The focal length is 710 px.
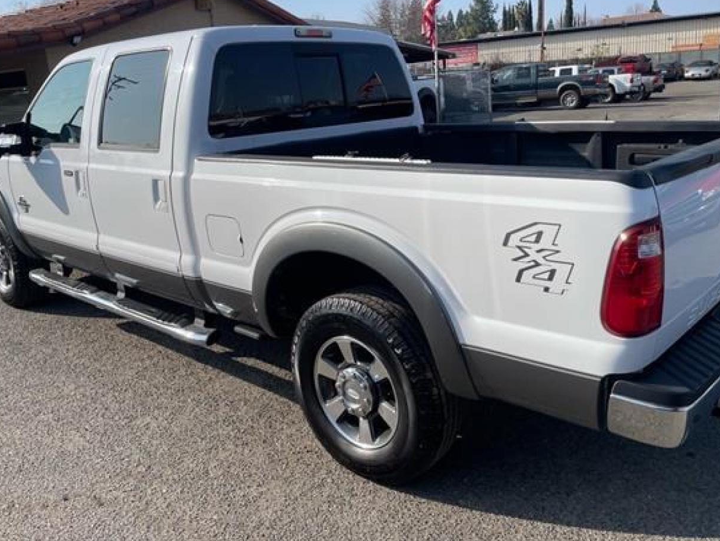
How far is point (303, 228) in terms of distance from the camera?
3136 millimetres

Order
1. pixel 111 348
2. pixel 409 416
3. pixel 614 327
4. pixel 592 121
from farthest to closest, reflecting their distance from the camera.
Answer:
pixel 111 348 → pixel 592 121 → pixel 409 416 → pixel 614 327

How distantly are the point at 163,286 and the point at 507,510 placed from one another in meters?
2.28

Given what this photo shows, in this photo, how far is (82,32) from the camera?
12.5m

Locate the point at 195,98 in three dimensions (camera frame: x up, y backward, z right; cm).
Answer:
(89, -371, -85)

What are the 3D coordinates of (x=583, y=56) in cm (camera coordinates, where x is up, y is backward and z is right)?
(2089, -6811, 2178)

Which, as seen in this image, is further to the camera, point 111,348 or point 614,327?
point 111,348

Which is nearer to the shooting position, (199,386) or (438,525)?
(438,525)

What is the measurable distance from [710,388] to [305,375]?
1.76 metres

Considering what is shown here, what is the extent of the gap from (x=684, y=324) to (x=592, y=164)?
6.11 ft

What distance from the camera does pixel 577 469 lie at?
3258 millimetres

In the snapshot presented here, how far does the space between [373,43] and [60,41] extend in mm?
9576

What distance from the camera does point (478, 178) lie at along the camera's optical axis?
8.23ft

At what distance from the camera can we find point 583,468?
3.27 m

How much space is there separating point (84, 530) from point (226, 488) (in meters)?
0.61

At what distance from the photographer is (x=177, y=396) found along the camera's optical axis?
4292mm

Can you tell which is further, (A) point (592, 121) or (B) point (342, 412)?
(A) point (592, 121)

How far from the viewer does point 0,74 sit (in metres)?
14.0

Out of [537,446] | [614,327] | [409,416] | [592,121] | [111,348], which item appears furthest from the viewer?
[111,348]

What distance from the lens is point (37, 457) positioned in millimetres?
3721

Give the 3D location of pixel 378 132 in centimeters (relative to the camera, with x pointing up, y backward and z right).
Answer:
(91, -466, 13)

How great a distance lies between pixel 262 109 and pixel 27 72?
1123 centimetres

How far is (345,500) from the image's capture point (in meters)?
3.16
